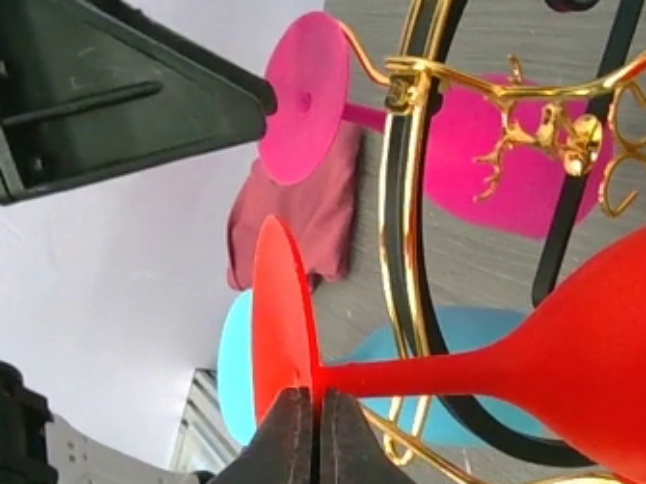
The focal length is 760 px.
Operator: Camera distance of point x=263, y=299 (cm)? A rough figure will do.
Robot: 18 cm
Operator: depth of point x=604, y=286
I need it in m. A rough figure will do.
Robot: 0.17 m
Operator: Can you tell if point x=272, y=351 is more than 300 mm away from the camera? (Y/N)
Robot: N
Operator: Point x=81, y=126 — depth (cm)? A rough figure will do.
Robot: 24 cm
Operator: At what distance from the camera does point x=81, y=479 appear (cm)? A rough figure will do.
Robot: 51 cm
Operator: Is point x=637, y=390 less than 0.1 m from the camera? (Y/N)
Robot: N
